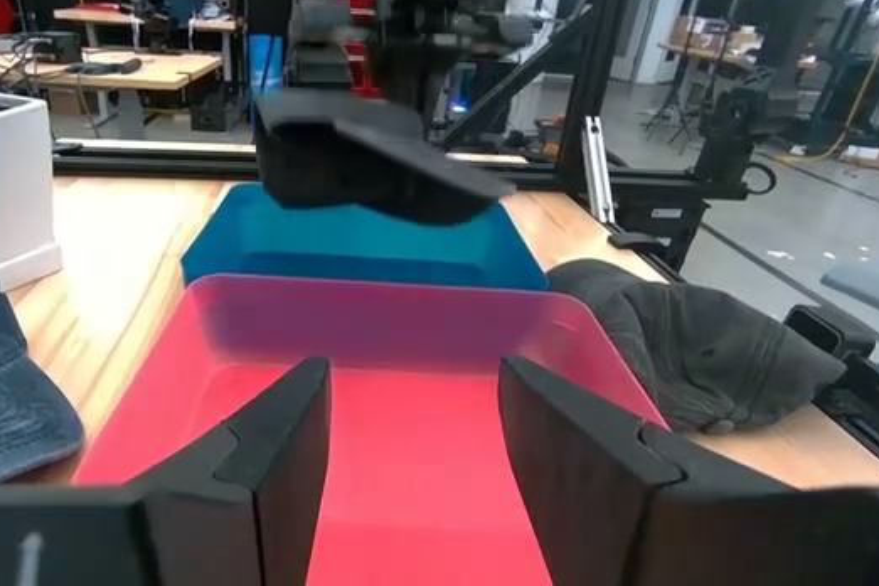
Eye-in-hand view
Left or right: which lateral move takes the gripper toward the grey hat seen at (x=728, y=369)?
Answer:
Right.
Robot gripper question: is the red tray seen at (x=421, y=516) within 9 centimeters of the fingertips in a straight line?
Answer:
No.
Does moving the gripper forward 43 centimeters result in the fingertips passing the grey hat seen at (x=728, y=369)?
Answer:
Yes.
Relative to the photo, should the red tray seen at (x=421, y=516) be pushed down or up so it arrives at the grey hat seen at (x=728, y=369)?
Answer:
Up.
